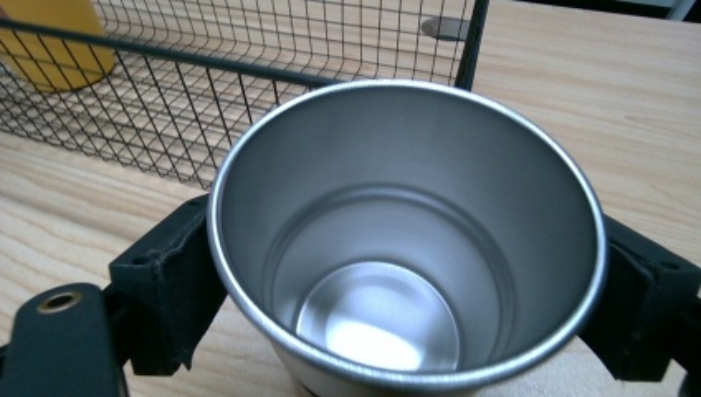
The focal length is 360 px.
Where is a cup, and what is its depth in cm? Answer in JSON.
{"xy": [407, 237], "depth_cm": 11.4}
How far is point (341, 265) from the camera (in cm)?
12.1
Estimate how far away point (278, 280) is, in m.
0.101
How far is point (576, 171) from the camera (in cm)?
7.1
